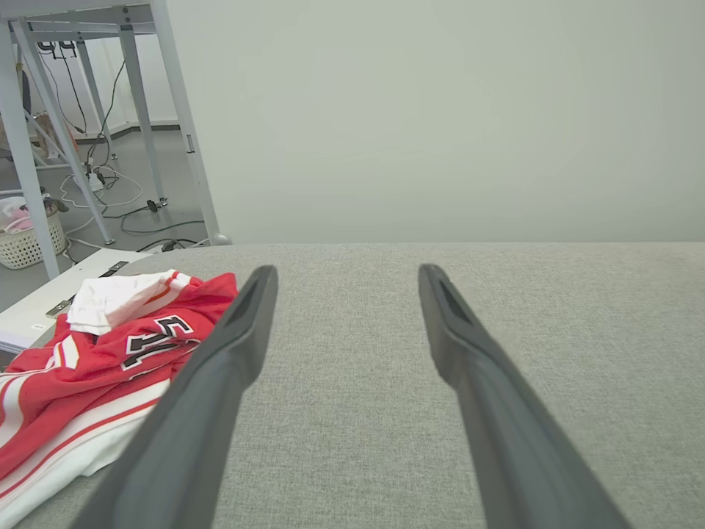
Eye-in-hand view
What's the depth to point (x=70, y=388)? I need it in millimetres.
209 millimetres
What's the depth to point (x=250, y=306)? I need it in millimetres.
87 millimetres
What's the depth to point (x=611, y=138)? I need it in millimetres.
583 millimetres
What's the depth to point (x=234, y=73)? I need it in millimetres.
575 millimetres
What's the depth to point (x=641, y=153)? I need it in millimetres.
593 millimetres
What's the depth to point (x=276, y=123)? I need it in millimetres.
616 millimetres
